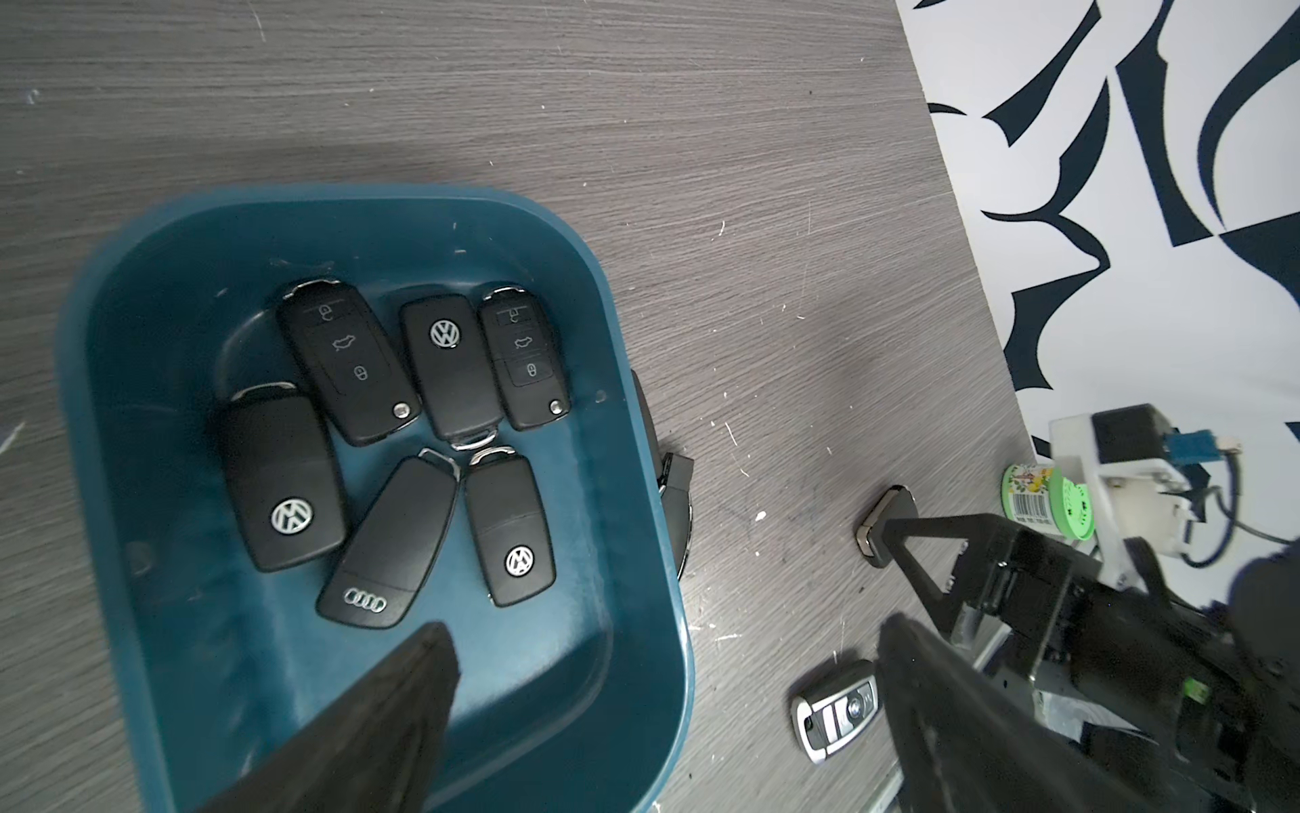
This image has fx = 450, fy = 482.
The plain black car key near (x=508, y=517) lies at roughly 21 cm from the camera.
